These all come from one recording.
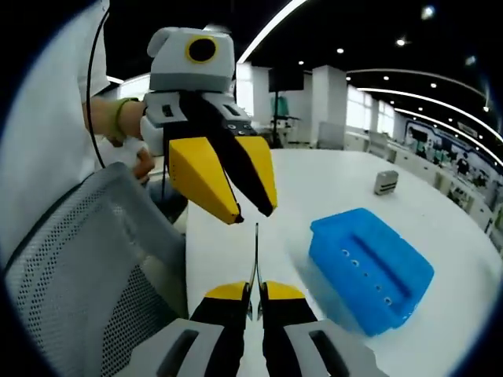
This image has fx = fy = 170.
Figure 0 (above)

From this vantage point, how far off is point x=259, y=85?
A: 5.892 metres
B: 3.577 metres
B
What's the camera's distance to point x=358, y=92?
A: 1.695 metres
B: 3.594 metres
B
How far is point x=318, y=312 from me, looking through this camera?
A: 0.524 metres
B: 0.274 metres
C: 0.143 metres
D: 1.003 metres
C
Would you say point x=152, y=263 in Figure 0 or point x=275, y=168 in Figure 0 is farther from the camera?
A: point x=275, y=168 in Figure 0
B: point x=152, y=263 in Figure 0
A
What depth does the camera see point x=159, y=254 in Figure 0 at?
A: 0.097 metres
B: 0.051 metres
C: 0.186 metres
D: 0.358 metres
C
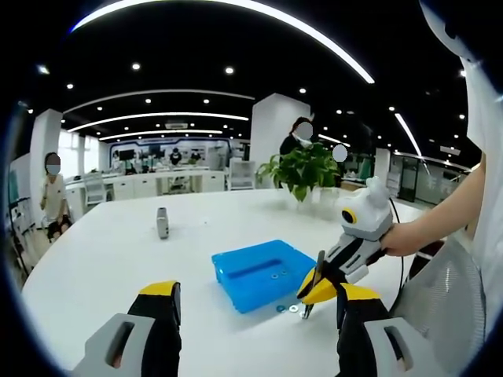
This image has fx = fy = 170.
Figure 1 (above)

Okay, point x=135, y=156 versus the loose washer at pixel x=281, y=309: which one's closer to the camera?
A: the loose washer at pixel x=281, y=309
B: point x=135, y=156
A
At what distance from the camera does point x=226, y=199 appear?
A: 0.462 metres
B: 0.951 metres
B
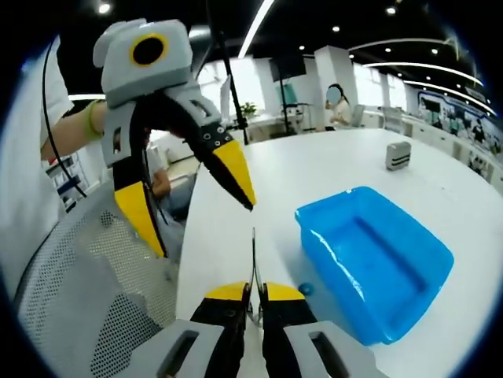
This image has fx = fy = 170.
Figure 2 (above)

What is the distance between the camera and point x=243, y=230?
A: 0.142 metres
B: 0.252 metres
B
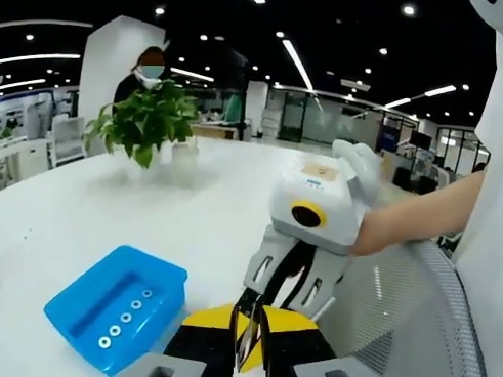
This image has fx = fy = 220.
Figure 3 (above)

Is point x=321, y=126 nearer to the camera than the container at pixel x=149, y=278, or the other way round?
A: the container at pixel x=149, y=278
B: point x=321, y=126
A
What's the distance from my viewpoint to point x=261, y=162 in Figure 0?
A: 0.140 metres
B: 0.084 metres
B
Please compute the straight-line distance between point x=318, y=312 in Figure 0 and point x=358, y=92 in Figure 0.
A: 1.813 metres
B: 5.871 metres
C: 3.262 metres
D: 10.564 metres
B
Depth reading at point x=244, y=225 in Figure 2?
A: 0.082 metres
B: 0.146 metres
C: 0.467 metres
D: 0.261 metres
D
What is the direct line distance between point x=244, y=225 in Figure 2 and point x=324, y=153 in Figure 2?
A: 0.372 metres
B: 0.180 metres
A
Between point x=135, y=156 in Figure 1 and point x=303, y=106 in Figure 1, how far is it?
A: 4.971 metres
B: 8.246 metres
A
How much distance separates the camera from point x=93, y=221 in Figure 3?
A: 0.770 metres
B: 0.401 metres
B
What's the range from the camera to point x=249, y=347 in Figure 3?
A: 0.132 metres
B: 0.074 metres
A
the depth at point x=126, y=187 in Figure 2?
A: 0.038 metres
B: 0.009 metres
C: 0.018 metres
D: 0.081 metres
D
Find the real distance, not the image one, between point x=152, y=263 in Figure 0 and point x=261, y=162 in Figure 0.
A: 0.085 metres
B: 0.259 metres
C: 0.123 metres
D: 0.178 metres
D
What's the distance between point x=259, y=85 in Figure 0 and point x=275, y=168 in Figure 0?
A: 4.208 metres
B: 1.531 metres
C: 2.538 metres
A
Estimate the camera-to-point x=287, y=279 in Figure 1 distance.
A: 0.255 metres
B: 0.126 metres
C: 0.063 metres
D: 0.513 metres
A
